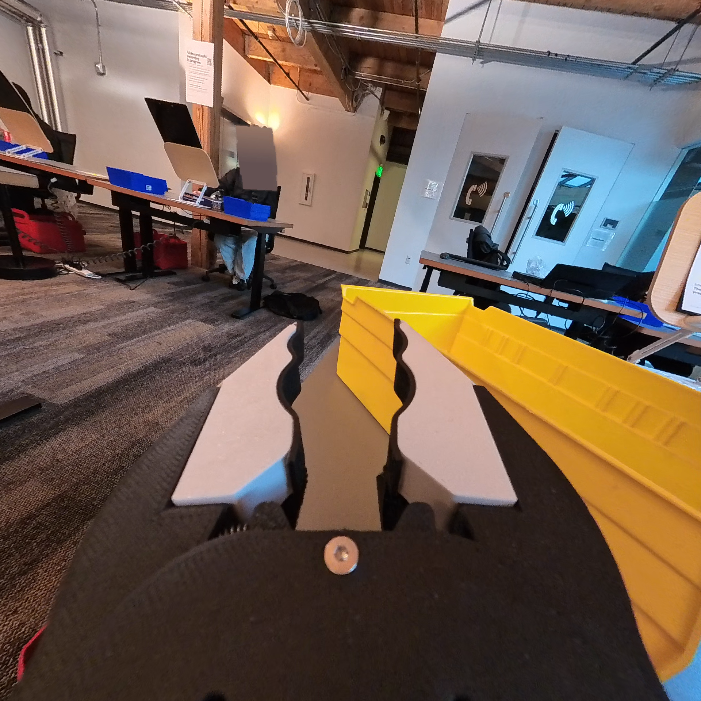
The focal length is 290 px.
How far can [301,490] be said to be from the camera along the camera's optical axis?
189mm

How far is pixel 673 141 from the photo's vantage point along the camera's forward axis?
11.377ft

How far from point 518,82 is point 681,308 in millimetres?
4635

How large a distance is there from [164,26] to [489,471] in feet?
22.336

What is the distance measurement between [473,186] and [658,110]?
2037 mm

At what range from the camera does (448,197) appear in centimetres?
415.7

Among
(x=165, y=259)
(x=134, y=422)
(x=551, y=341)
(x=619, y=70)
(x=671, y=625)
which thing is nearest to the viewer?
(x=671, y=625)

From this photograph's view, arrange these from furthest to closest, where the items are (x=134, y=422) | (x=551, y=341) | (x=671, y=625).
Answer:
(x=134, y=422) → (x=551, y=341) → (x=671, y=625)

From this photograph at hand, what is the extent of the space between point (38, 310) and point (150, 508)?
2.421 meters

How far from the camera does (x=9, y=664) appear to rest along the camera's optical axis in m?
0.556

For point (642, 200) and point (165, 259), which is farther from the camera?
point (642, 200)

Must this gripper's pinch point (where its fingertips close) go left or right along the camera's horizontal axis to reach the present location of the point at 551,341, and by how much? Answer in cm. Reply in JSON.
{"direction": "right", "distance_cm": 22.2}

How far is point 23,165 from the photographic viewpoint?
217.4cm

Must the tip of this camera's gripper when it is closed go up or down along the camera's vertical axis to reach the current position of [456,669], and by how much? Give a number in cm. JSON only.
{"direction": "down", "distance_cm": 5.7}

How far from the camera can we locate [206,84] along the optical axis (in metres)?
2.581

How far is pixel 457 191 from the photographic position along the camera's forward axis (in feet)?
13.419

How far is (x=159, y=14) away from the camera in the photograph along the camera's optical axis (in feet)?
13.684

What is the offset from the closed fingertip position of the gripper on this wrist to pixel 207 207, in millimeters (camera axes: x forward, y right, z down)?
(1819, -955, -942)

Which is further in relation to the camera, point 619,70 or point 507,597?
point 619,70

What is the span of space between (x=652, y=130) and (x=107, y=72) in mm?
7607

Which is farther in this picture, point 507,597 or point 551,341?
point 551,341

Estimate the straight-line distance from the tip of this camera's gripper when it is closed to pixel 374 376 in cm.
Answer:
12.3

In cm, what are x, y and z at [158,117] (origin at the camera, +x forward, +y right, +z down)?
(174.2, -113.6, -138.1)

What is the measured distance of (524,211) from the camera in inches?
156.69

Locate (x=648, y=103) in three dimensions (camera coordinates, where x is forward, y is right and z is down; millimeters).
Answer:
(3378, 3420, -2841)

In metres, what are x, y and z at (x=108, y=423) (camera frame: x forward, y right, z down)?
(1.101, -0.904, 0.274)

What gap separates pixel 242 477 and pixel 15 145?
3.601m
